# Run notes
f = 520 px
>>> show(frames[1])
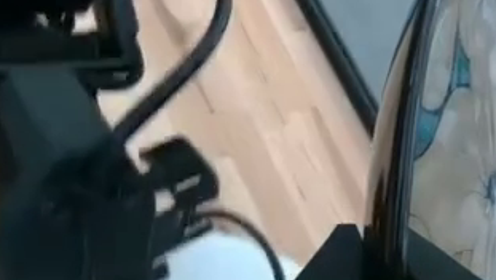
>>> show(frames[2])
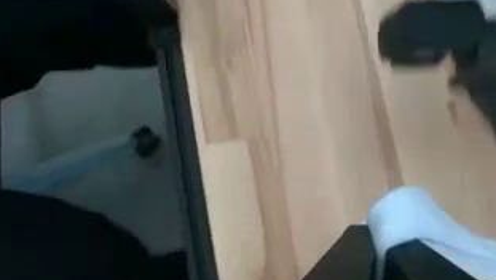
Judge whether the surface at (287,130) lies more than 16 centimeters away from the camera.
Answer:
Yep.
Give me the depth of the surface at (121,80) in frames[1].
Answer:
26.2 centimeters.
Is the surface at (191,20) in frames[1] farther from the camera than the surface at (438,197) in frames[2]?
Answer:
Yep.
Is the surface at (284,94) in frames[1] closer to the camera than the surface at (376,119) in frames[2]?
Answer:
Nope.
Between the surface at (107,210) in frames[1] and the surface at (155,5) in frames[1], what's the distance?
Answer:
36.7 centimeters.
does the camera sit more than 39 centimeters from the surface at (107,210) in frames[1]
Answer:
Nope.
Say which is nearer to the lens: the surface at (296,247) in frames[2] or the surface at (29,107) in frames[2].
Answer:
The surface at (296,247) in frames[2].
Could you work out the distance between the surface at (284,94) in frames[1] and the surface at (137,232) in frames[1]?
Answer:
35.2 centimeters.
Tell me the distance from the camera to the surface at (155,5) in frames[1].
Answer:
55.1 centimeters.
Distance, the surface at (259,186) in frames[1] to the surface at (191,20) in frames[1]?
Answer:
19.6 centimeters.
